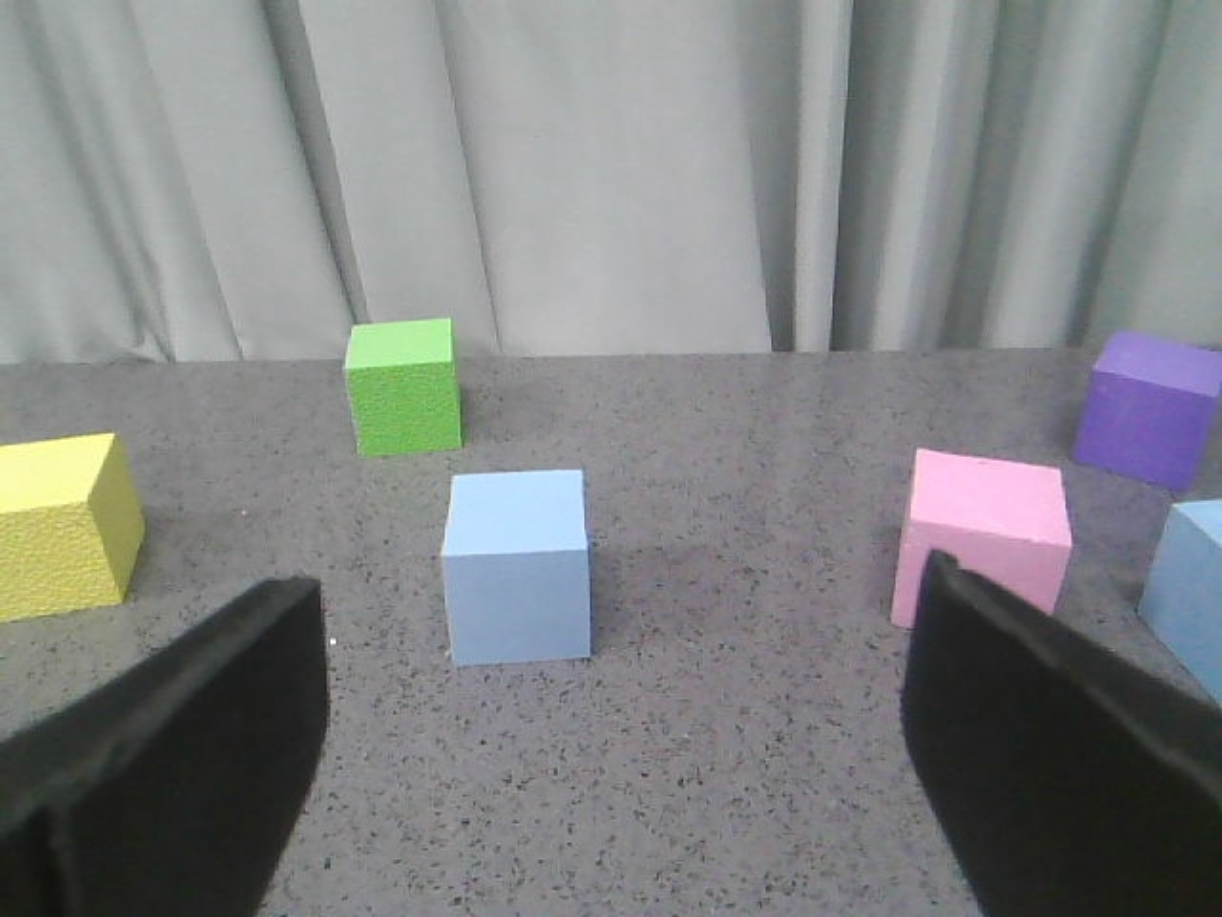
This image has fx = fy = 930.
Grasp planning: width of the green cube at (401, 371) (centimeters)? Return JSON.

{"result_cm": 6}

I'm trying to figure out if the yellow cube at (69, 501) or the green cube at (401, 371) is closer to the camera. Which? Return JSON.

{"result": "yellow cube"}

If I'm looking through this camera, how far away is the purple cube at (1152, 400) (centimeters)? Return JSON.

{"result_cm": 50}

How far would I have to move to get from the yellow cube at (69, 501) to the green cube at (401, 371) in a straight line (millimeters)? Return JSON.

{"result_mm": 178}

